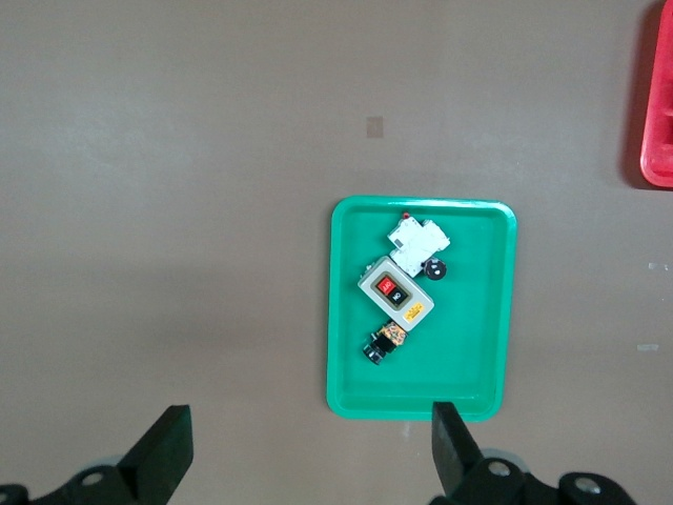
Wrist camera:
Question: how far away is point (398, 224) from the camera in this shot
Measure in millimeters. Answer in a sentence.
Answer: From the viewpoint of this photo, point (398, 224) is 585 millimeters away.

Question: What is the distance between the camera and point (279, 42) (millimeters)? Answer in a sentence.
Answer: The camera sees point (279, 42) at a depth of 568 millimeters.

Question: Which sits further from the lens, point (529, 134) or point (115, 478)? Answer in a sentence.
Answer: Between point (115, 478) and point (529, 134), the object deeper in the scene is point (529, 134).

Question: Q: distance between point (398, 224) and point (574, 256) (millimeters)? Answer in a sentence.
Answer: distance from point (398, 224) to point (574, 256) is roughly 274 millimeters

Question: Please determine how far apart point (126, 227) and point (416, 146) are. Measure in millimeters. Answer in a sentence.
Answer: The estimated distance from point (416, 146) to point (126, 227) is 443 millimeters.

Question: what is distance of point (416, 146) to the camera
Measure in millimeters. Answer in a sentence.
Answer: From the lens, point (416, 146) is about 587 millimeters away.

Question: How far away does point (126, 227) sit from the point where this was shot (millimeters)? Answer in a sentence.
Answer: In camera coordinates, point (126, 227) has a depth of 601 millimeters.

